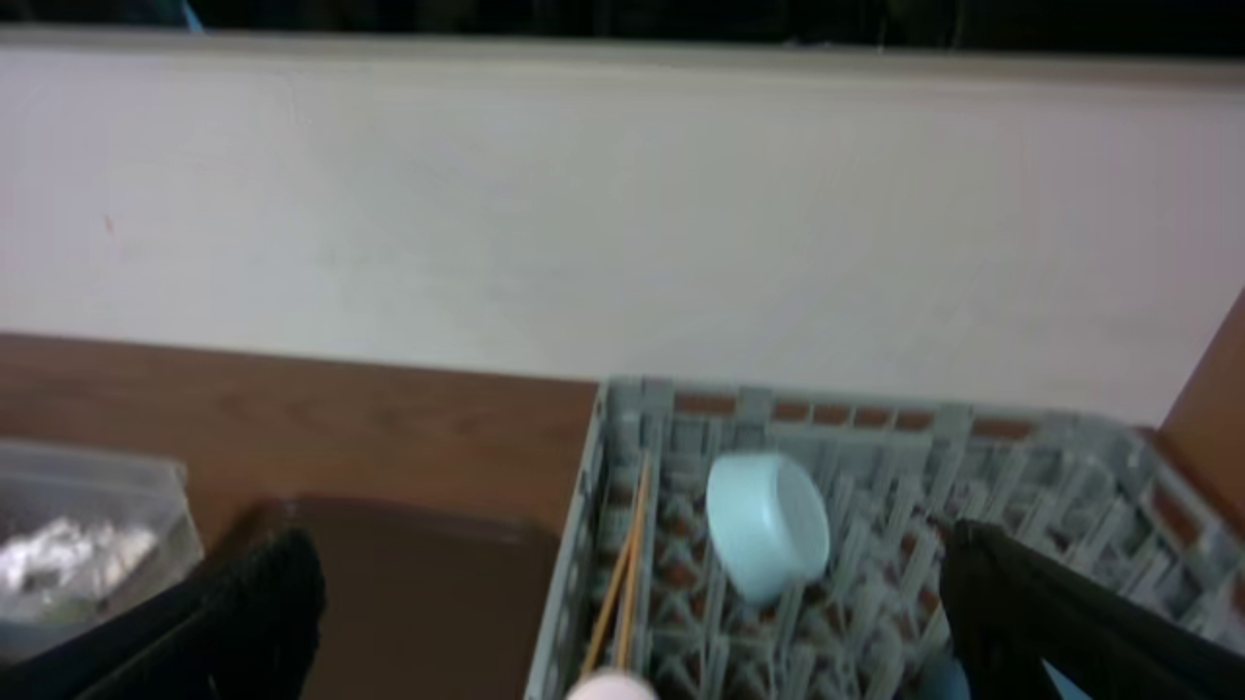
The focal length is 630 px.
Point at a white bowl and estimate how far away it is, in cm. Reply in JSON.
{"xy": [763, 498], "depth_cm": 45.6}
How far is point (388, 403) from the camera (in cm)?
74.1
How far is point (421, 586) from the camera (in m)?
0.527
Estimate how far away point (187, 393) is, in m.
0.752
